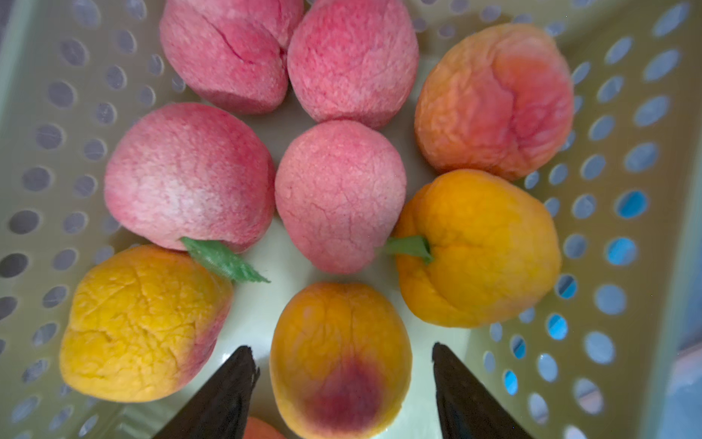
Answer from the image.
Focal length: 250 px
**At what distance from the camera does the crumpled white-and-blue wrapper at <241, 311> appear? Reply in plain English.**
No crumpled white-and-blue wrapper in view, so I can't say.

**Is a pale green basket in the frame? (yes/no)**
Yes.

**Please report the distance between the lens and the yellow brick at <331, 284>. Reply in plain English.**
I can't answer that: there isn't a yellow brick in the photo.

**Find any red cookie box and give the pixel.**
I don't see any red cookie box in this image.

